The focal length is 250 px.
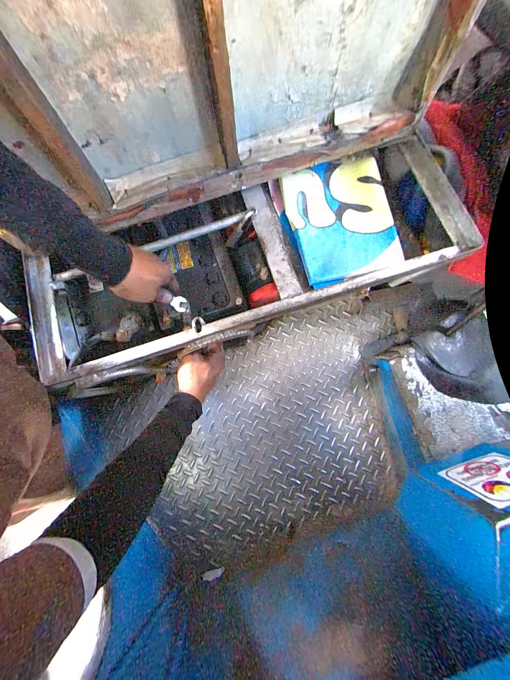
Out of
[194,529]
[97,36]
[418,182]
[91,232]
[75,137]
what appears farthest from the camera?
[194,529]

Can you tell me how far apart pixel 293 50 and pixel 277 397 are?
598mm

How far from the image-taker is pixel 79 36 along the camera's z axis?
0.25m

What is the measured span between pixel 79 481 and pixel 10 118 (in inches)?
17.59

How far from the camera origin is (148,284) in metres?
0.33

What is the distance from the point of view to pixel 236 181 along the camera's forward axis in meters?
0.41

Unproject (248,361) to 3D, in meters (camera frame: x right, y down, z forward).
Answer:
(-0.015, 0.055, 0.640)

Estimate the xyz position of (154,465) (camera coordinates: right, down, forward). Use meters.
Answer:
(-0.145, 0.182, 0.362)

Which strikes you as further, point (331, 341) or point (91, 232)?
point (331, 341)

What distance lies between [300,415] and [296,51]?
0.64 m

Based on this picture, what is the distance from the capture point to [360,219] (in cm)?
48.3

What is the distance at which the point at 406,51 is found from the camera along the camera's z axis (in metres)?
0.36

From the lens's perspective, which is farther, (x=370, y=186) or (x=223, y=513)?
(x=223, y=513)

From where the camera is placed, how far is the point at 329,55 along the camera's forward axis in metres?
0.33

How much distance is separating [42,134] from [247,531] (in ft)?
2.58

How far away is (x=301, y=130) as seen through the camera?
40.9 centimetres

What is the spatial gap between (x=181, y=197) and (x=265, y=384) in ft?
1.44

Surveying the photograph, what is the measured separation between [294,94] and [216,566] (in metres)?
0.90

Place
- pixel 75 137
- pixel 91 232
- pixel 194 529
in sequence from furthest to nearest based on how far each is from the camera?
1. pixel 194 529
2. pixel 91 232
3. pixel 75 137

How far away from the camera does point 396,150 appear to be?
46.6 centimetres

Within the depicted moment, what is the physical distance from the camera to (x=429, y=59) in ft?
1.23

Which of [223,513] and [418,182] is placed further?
[223,513]

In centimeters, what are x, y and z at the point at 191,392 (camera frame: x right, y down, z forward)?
(-10.2, 8.3, 39.9)
